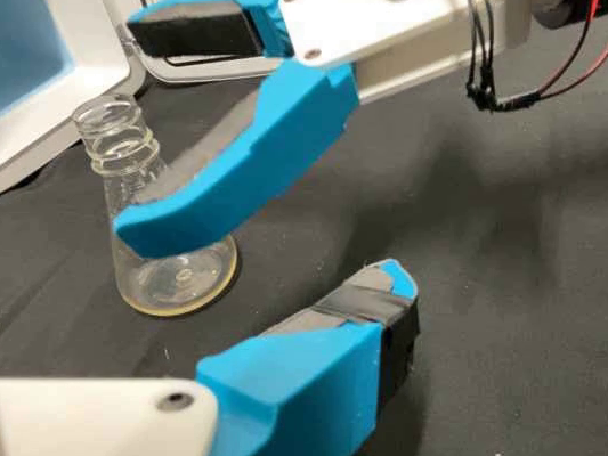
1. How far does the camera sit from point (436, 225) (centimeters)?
38.1 centimeters
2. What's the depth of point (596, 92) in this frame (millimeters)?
480 millimeters
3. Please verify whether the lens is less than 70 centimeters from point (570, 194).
yep
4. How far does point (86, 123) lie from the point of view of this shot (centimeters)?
26.8 centimeters
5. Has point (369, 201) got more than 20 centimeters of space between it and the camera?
yep
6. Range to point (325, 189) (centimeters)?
43.6 centimeters
